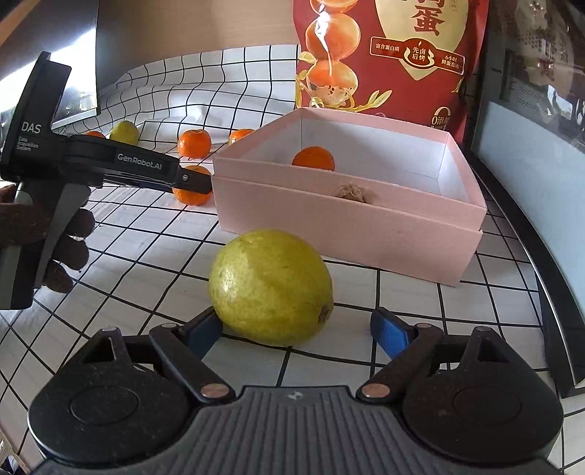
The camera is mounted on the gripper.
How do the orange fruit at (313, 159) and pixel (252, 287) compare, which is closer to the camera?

Pixel (252, 287)

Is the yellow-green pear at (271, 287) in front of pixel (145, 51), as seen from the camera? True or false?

True

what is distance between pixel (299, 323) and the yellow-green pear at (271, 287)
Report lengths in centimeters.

About 1.9 centimeters

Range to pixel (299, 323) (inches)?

About 4.2 inches

